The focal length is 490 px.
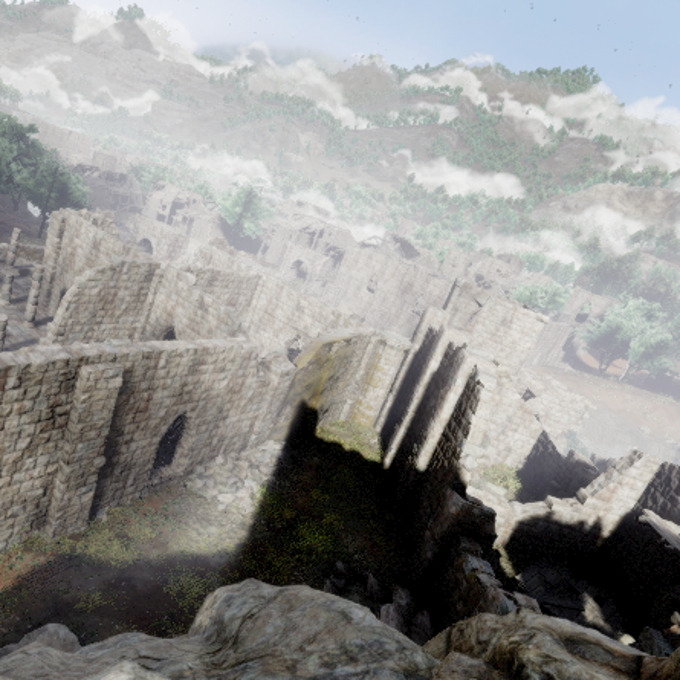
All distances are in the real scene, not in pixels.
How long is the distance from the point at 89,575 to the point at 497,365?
57.2 ft

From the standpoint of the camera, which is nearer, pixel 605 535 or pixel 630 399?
pixel 605 535

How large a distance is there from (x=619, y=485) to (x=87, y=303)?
2655cm

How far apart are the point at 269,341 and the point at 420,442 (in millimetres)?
15469

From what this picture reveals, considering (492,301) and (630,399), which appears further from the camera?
(630,399)

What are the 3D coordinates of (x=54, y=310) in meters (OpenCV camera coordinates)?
(-19.85, -1.99, 31.92)

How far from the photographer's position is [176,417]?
1816 centimetres

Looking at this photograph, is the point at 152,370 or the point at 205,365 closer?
the point at 152,370

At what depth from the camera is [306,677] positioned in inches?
181

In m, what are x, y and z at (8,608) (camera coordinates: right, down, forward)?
(-8.98, 7.30, 12.30)

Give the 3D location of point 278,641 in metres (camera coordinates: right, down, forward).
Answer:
(-0.66, 3.18, 5.11)

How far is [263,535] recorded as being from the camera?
18.8 metres

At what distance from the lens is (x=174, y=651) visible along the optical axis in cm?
506

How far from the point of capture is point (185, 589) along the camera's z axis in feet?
48.9

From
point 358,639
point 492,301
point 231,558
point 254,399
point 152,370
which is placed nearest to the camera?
point 358,639

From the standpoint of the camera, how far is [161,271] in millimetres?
26185

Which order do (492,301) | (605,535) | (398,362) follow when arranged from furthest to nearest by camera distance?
(492,301) > (398,362) > (605,535)

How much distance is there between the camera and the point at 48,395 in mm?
12894

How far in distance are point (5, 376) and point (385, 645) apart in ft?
36.8

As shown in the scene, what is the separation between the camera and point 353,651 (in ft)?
16.4

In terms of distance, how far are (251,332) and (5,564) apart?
23.5 metres

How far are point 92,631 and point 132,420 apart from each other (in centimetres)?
627

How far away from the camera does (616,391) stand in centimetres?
6596
